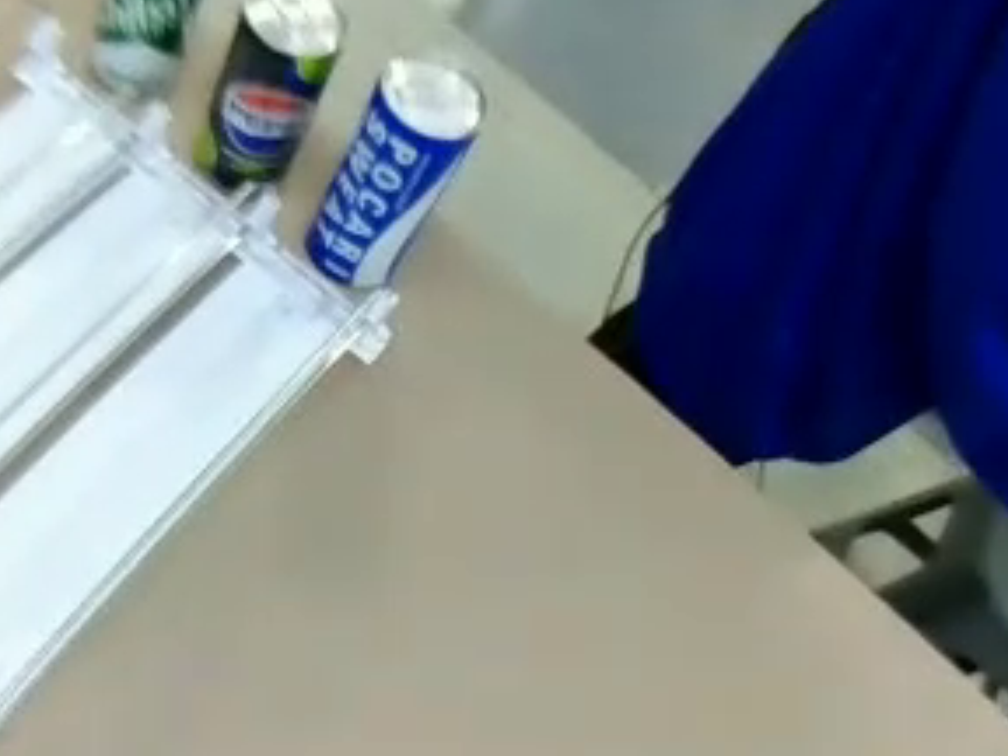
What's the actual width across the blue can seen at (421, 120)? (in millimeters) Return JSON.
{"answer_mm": 46}
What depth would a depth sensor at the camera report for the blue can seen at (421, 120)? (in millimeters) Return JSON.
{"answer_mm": 548}
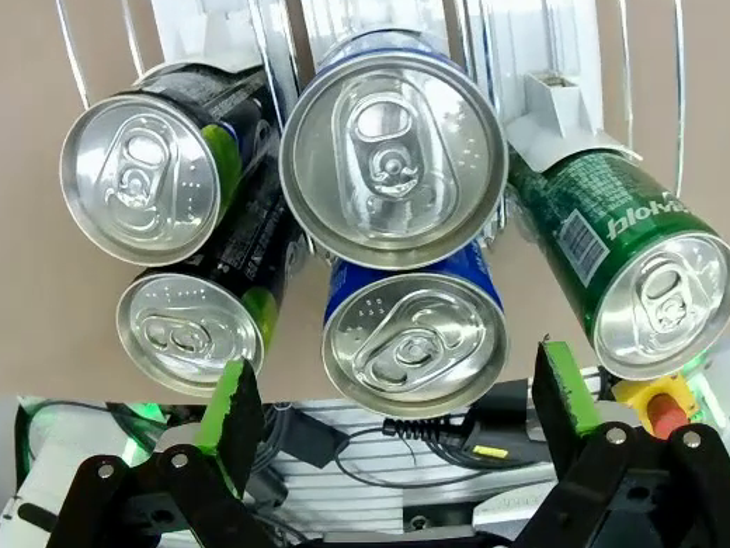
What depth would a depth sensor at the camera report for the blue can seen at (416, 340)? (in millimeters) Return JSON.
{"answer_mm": 131}
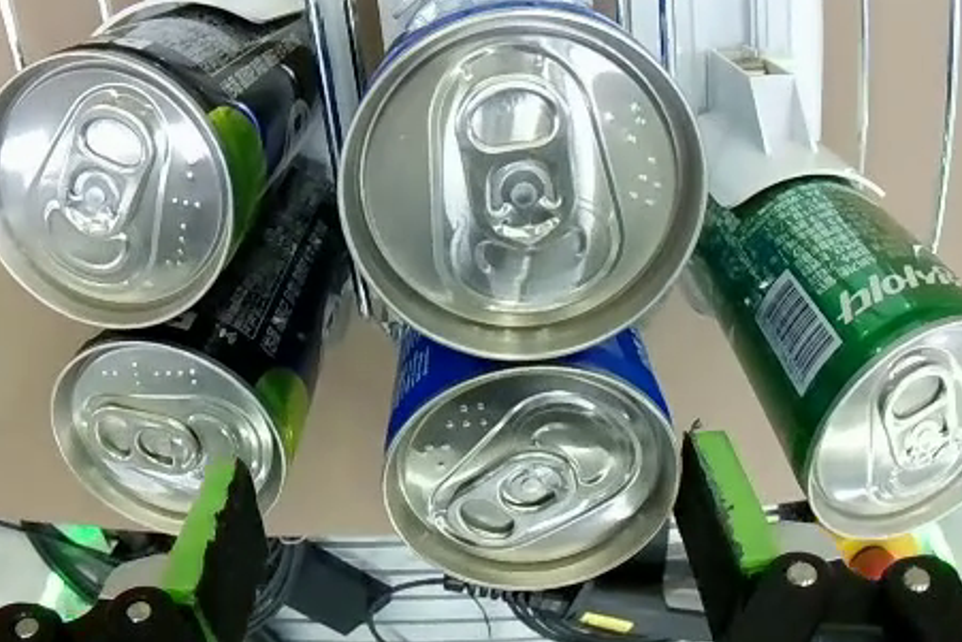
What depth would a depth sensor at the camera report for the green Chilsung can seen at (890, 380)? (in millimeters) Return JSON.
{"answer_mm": 113}
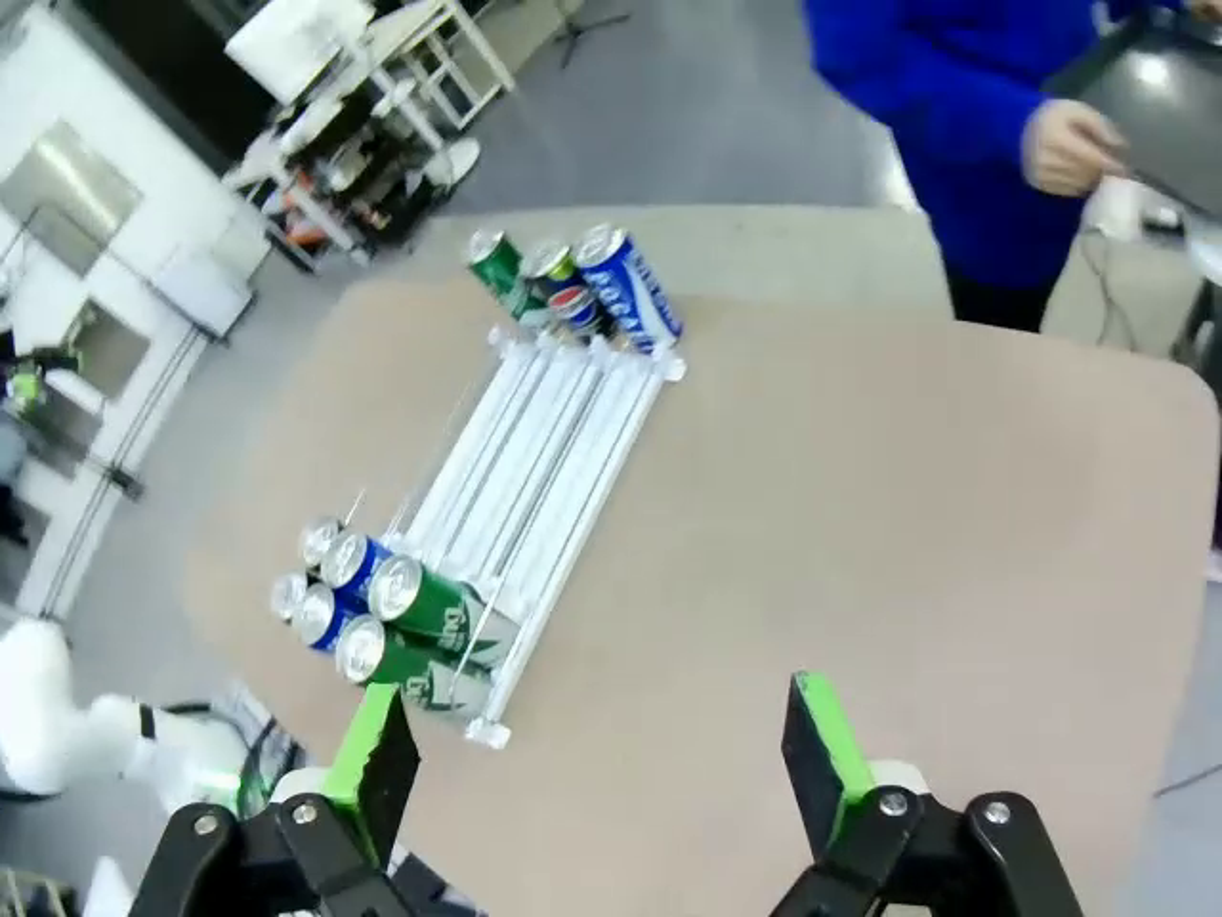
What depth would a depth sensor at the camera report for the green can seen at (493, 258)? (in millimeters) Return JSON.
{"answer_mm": 674}
